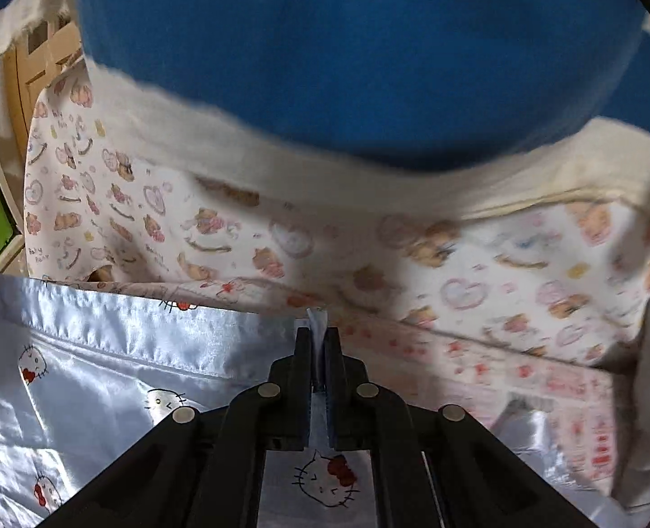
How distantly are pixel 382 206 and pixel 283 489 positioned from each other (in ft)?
0.376

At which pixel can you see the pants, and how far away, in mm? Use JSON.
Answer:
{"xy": [105, 366], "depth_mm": 103}

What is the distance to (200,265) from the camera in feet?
0.748

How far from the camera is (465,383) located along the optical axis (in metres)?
0.146

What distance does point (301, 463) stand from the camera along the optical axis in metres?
0.098

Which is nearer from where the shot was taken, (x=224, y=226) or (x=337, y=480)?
(x=337, y=480)

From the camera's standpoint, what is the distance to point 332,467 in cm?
9.6

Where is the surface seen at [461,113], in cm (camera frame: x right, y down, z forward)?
(2.6, -2.9, 4.3)

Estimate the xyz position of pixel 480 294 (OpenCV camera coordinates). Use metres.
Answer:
(0.110, 0.022, 0.174)

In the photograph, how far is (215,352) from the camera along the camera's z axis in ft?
0.404

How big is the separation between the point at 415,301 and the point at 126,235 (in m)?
0.309

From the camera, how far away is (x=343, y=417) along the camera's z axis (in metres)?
0.067

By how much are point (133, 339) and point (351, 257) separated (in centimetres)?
14.1

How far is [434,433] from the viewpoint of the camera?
60mm

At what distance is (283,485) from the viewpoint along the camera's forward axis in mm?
87

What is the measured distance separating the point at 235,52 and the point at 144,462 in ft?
0.295

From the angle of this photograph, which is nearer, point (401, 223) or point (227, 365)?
point (227, 365)

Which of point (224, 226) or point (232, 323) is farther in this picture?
point (224, 226)
